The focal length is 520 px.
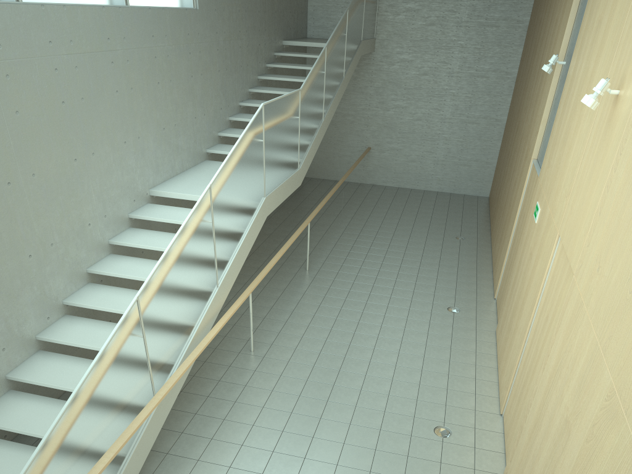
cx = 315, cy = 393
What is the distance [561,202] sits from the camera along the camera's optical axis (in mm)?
4648

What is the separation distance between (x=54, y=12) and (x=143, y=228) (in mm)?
2414

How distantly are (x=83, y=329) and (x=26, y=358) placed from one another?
23.3 inches

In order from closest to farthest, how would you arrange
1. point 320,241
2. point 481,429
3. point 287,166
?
1. point 481,429
2. point 287,166
3. point 320,241

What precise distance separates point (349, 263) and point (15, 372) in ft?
18.8

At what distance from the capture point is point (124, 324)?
154 inches

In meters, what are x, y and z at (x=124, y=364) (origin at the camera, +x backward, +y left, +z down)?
(-4.00, 1.46, -0.23)

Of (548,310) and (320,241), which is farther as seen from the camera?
(320,241)

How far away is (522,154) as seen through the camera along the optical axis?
7.96 metres

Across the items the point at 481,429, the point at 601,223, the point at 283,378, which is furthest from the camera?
the point at 283,378

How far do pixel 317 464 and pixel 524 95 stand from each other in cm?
798

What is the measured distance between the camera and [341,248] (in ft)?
31.6

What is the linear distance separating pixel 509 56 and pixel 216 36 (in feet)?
22.4

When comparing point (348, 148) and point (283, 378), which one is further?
point (348, 148)

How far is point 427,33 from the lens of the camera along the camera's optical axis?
443 inches

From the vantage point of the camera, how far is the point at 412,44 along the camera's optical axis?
11.4 metres

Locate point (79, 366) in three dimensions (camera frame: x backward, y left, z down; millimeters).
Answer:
(-5067, 2288, -261)

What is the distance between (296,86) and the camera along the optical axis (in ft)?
38.5

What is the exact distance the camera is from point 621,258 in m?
2.91

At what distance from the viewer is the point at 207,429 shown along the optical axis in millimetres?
5385

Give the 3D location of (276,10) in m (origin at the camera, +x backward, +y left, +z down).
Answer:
(-9.80, 0.73, -7.18)

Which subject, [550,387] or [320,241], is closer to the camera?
[550,387]

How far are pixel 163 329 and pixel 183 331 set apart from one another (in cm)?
40
